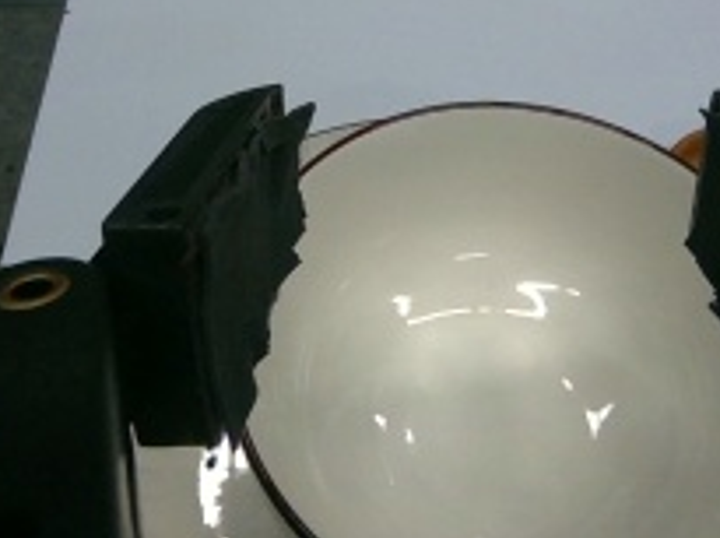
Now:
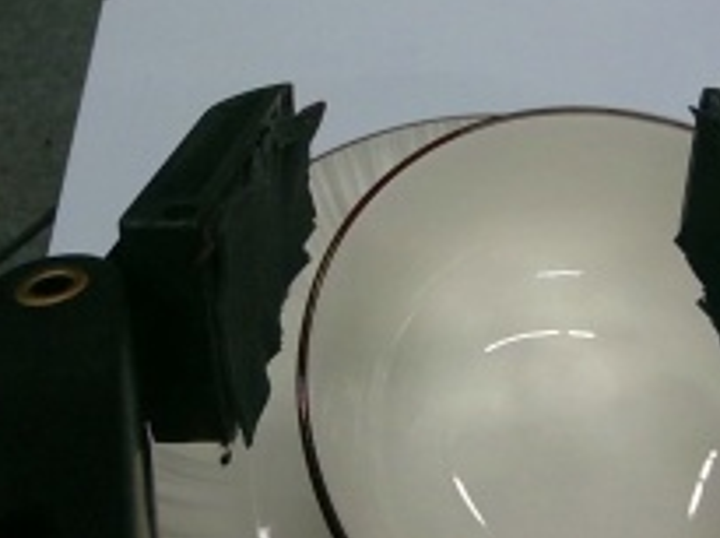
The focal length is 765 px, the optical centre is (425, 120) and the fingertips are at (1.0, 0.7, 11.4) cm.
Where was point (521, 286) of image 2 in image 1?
[469, 277]
